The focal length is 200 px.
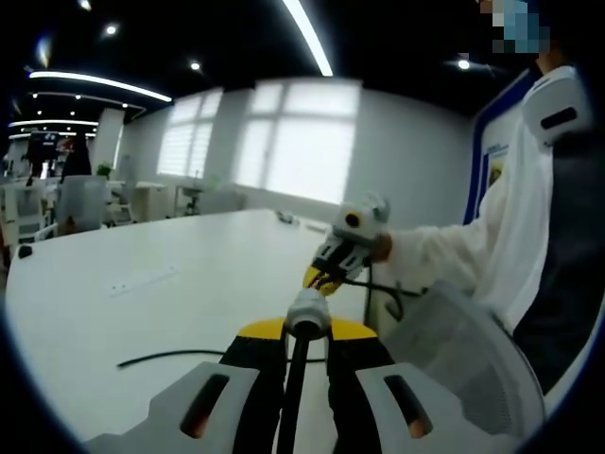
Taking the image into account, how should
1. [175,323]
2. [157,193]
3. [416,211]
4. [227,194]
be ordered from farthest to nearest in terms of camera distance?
[157,193] → [416,211] → [227,194] → [175,323]

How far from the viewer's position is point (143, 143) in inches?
133.87

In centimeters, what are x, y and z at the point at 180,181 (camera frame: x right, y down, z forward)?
(-233.2, -87.8, 313.3)

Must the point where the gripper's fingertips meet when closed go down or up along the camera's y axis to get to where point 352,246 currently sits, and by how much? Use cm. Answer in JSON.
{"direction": "up", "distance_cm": 2.9}

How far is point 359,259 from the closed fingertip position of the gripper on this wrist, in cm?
19.2

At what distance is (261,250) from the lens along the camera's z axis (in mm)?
926

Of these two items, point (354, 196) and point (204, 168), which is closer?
point (354, 196)

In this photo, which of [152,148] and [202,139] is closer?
[202,139]

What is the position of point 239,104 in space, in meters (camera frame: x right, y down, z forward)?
(-1.038, -1.955, 2.607)

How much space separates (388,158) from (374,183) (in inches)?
13.78

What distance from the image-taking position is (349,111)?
2.204 m

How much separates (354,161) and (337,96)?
37.61 inches

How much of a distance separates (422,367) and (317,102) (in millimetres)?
2817

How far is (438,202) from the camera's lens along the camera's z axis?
2017mm

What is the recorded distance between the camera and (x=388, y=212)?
0.972 feet

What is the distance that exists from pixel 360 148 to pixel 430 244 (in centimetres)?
219.3

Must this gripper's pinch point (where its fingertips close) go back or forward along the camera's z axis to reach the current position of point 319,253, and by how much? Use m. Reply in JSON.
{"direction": "forward", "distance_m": 0.195}

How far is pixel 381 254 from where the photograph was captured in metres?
0.346

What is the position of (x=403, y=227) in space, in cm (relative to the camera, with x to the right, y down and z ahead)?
(117.4, -1.0, 220.6)

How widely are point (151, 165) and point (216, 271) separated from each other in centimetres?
442.6

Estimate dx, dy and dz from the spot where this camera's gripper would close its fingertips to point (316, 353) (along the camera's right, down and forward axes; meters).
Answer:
(0.019, 0.205, 0.249)

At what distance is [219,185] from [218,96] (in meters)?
1.644

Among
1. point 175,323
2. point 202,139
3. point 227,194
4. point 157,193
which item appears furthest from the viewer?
point 202,139

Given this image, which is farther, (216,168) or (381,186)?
(216,168)

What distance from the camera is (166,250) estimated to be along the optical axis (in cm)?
65.8

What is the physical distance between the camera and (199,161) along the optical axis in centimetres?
294.7

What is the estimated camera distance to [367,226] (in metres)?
0.292
